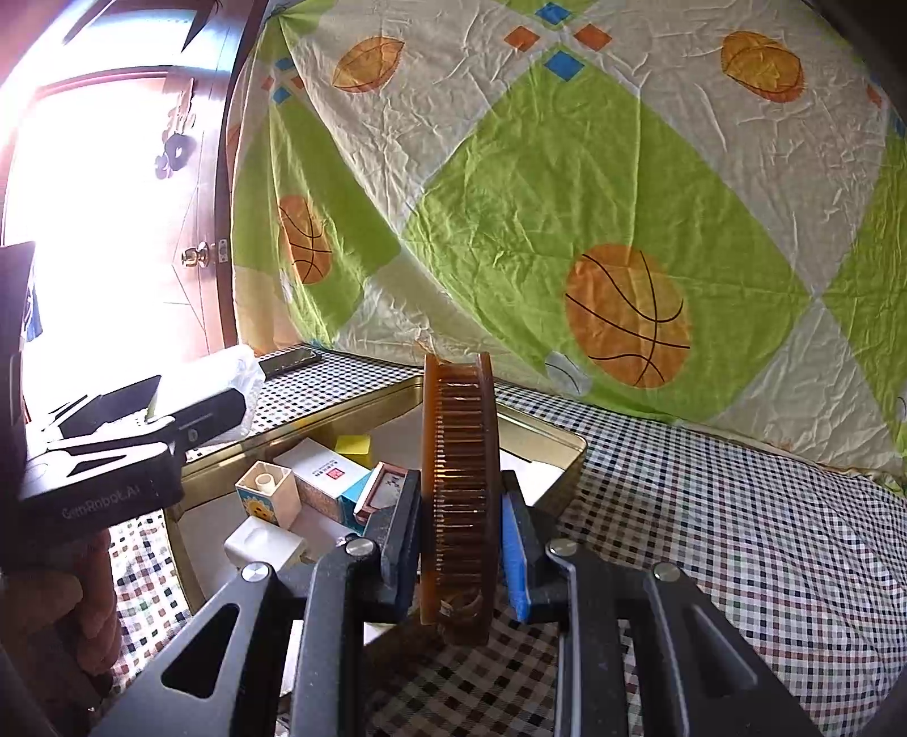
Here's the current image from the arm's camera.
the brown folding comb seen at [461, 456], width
about 2.4 centimeters
